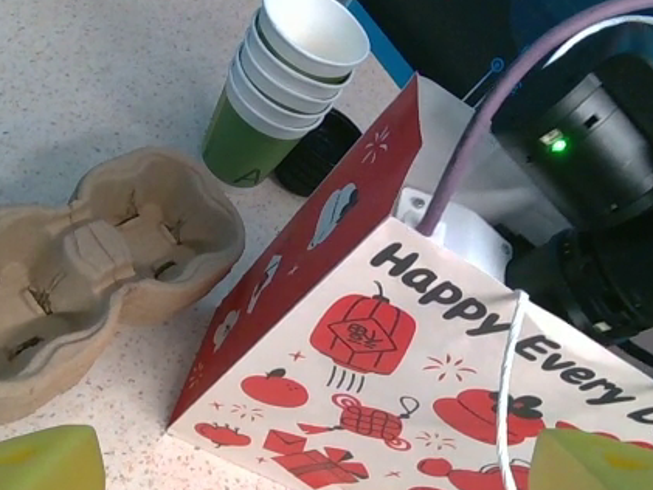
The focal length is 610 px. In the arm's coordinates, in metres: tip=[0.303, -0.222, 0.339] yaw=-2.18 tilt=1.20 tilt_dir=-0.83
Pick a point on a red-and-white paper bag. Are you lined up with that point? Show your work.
Red-and-white paper bag: at (431, 379)
Going straight down, the gripper lands: below the image
Error right in the image ≈ 0.139 m
Error up in the image ≈ 0.101 m
Image right, in the arm's axes = (cos(yaw), sin(yaw)) = (cos(-2.18), sin(-2.18)) = (-0.572, -0.820)
Image up, in the arm's axes = (-sin(yaw), cos(yaw)) = (0.820, -0.572)
Move = error right × image right + error up × image up = 0.139 × (-0.572, -0.820) + 0.101 × (0.820, -0.572) = (0.003, -0.172) m
Target = tip + move = (0.303, -0.222) + (0.003, -0.172) = (0.306, -0.394) m
Distance to move = √(0.003² + (-0.172)²) = 0.172 m
Lined up (within 0.02 m)? 0.172 ≥ 0.02, so no
